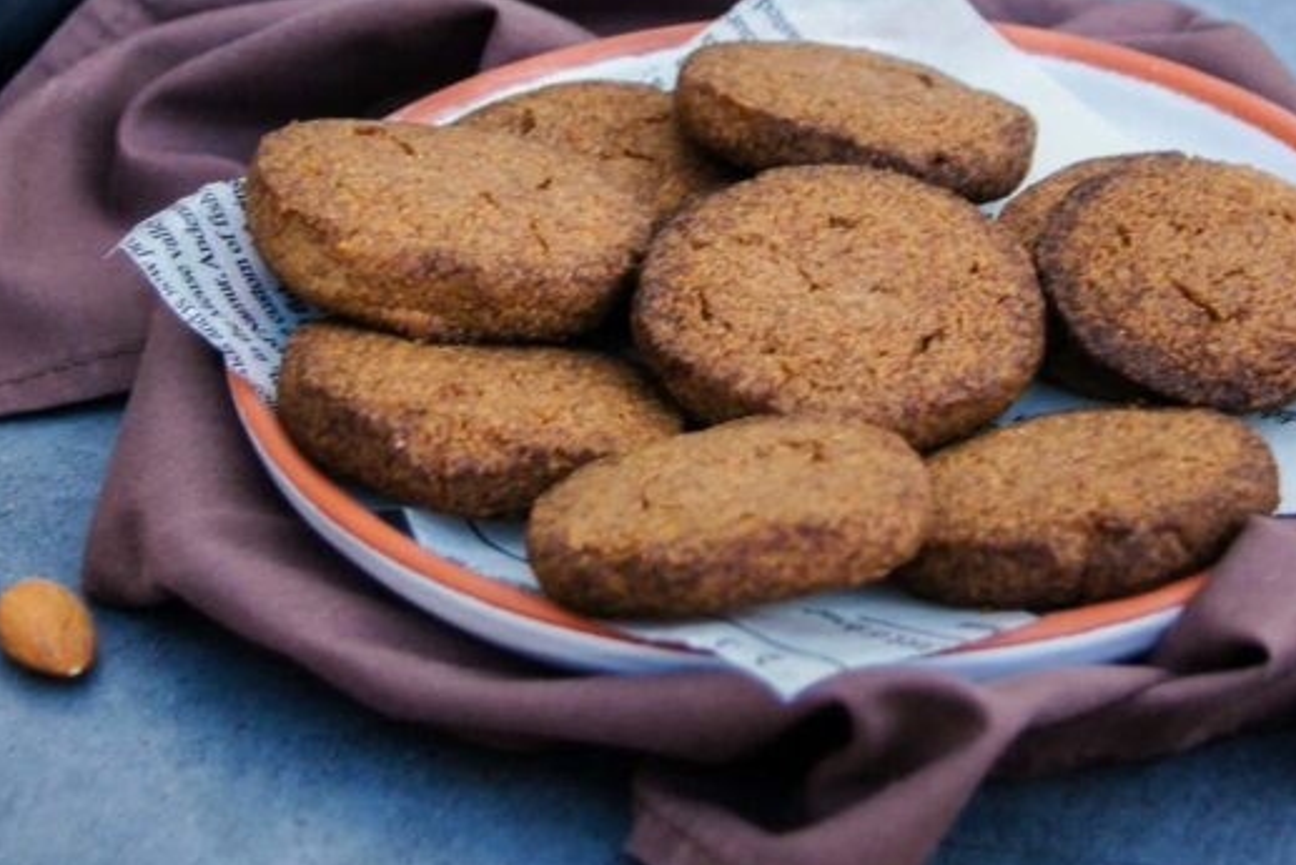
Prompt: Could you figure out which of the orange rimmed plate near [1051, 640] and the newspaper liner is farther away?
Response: The newspaper liner.

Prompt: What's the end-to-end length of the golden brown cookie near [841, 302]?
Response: 5.9 cm.

